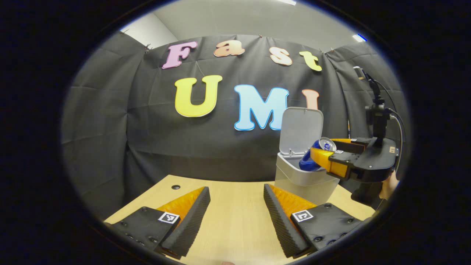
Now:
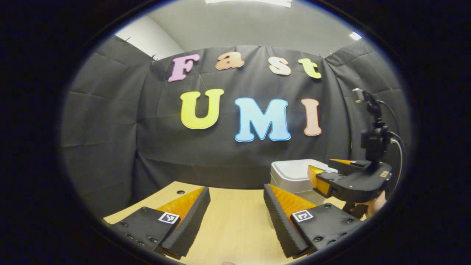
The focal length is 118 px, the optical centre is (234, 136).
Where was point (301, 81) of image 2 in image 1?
[302, 72]
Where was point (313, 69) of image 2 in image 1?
[314, 62]
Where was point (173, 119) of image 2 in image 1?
[166, 106]
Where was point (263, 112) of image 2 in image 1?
[264, 100]
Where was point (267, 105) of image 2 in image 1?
[268, 93]
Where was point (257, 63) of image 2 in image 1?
[258, 52]
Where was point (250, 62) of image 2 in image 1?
[250, 50]
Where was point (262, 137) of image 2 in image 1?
[262, 126]
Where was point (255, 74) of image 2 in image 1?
[256, 62]
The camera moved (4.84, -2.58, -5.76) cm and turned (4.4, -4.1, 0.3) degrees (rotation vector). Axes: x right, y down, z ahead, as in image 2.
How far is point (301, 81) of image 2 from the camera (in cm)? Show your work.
Same point in image 1: (302, 72)
Lens distortion: too large to triangulate
Estimated depth ≈ 83.6 cm
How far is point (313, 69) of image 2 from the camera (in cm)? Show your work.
Same point in image 1: (314, 62)
Lens distortion: too large to triangulate
Estimated depth ≈ 83.4 cm
